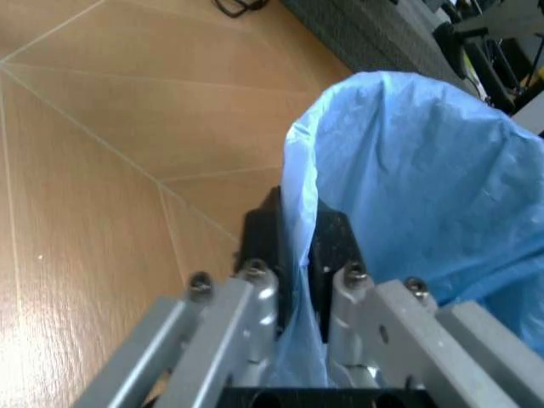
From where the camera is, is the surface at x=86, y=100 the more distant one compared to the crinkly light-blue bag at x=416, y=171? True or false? true
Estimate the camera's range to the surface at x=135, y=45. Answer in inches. roughly 16.1 inches
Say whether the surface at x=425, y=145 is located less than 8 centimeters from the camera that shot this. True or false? false
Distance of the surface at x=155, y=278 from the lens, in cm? roughly 28.5 centimeters
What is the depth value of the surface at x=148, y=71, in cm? roughly 40.0 centimeters
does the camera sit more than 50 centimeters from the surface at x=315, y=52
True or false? true
